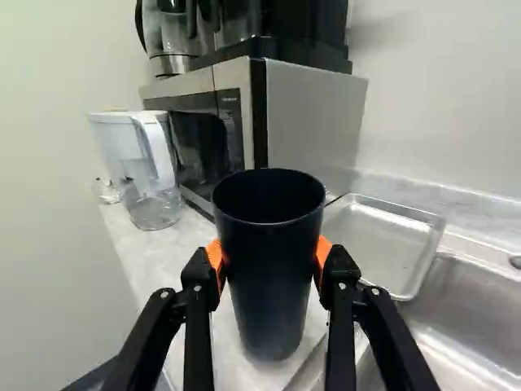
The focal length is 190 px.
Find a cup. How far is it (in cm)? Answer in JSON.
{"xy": [269, 278], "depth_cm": 11.9}
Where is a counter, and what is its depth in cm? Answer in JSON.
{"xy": [147, 253], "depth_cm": 40.2}
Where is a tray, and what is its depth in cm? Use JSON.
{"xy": [378, 239], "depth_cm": 42.6}
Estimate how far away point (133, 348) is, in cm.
9.0
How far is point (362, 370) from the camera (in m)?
0.226
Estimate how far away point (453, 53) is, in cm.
39.1
